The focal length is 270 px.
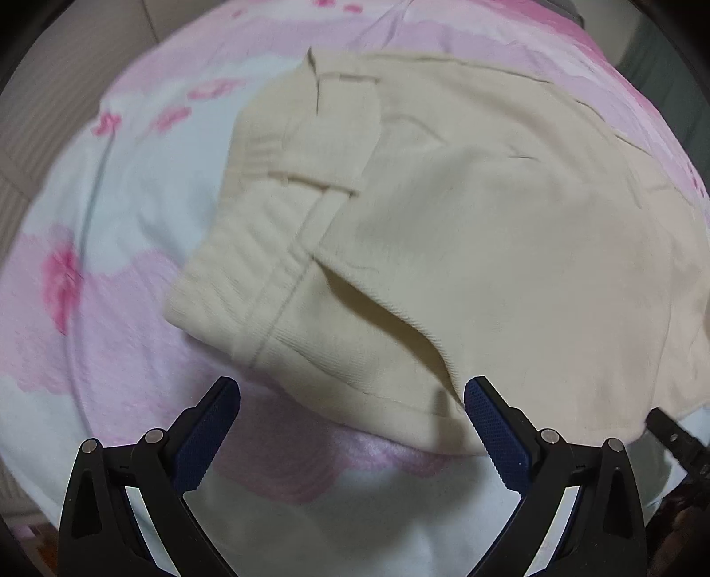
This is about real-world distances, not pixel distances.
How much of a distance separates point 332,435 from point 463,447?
6.2 centimetres

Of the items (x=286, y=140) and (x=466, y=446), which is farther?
(x=286, y=140)

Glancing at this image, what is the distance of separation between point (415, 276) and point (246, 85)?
0.223 meters

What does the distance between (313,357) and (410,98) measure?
0.644ft

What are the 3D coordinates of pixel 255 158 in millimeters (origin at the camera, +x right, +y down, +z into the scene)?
(-57, -86, 141)

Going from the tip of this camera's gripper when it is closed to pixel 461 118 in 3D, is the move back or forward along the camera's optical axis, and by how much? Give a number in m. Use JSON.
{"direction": "forward", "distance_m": 0.027}

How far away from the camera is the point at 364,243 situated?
0.429 feet

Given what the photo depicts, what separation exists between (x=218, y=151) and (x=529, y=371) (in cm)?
23.0

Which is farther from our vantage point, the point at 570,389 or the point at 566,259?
the point at 566,259

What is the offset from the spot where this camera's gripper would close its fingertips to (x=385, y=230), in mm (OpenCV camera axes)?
(18, -71, 3)

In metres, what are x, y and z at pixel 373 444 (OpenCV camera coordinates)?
(0.011, 0.066, 0.115)

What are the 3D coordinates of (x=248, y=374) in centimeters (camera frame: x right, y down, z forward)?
(-4.8, 3.4, 12.0)

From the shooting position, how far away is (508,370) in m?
0.123

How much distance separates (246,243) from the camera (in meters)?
0.125

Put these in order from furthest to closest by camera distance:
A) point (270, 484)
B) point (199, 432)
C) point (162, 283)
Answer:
point (162, 283)
point (270, 484)
point (199, 432)

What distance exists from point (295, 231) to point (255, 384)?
76 millimetres

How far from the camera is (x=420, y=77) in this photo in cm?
17.9

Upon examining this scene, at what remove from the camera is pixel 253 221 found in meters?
0.130

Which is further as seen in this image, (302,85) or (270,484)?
(302,85)

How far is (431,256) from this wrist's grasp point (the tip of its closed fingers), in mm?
71

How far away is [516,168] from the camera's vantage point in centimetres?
14.6

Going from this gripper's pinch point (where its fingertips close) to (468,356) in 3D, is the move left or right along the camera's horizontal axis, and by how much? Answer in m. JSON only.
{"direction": "right", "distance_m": 0.057}

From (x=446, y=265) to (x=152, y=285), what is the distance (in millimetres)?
165

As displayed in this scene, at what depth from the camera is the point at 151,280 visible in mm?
130

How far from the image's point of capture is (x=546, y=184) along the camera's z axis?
0.476 feet

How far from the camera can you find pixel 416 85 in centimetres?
17.3

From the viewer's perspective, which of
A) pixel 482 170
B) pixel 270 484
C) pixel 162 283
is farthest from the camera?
pixel 482 170
